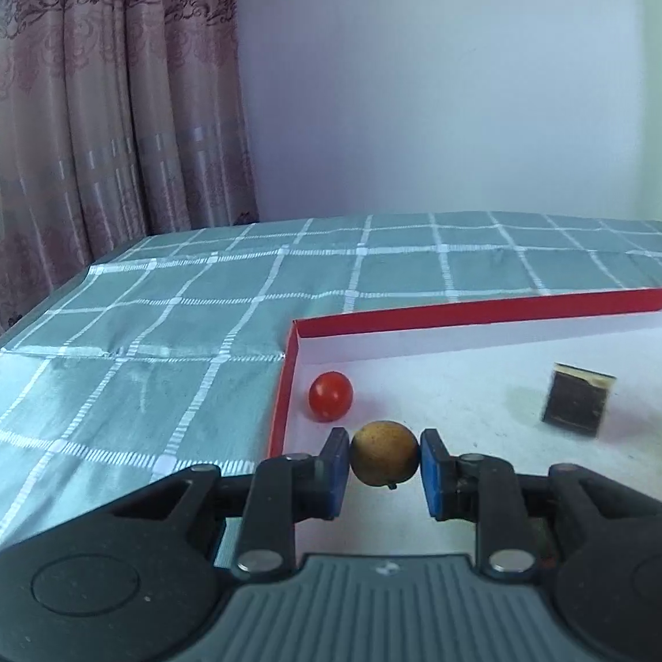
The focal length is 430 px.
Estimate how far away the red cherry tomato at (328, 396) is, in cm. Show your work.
Actual span ≈ 2.6 cm
Edges: (307, 396), (352, 396)
Apparent span = 352 - 307 = 45 px
Distance = focal length · actual span / apparent span = 430 · 2.6 / 45 = 24.8 cm
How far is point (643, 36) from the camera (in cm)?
76.3
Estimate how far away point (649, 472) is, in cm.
19.7
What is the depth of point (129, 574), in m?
0.050
